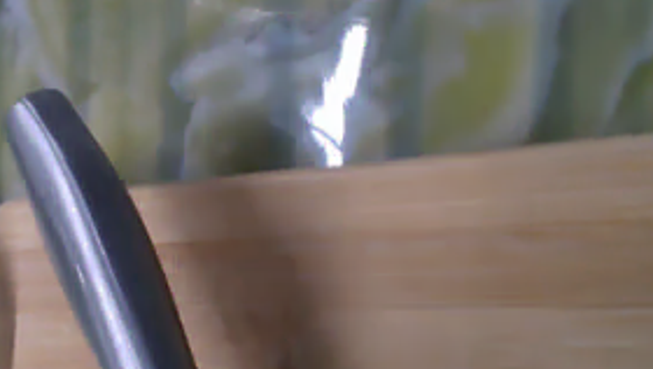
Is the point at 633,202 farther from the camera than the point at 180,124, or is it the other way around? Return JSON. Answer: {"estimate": "point at 180,124"}
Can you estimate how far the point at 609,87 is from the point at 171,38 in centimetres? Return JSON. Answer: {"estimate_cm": 13.5}
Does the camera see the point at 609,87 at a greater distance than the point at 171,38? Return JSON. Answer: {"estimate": false}
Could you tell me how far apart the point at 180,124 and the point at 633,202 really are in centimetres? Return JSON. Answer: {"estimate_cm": 14.1}
